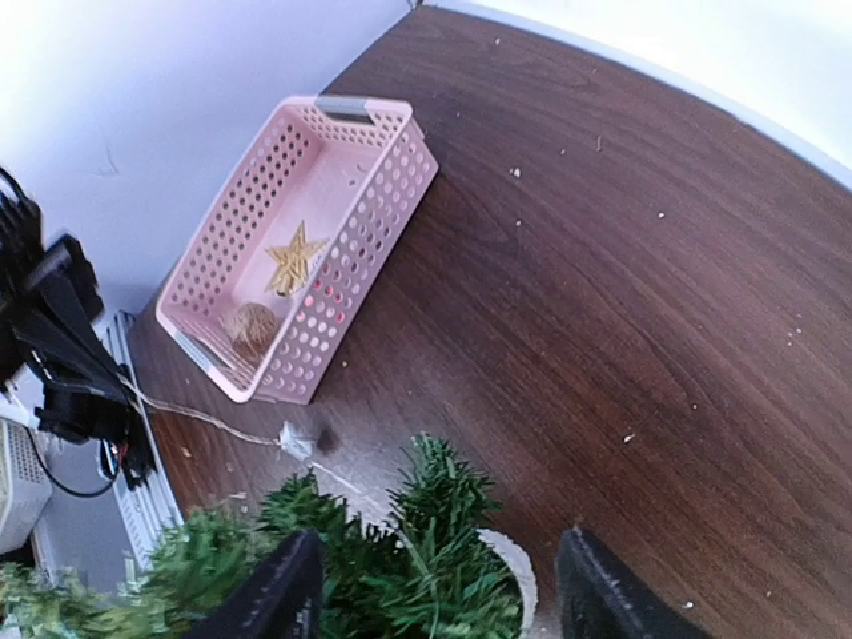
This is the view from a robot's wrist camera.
**Question:** Pushing the gold star from its right side in the image, would it travel toward the edge or the middle of the photo?
**Answer:** the edge

**Question:** Would lifting the wicker ball straight up in the picture leave it on the left side of the image?
**Answer:** yes

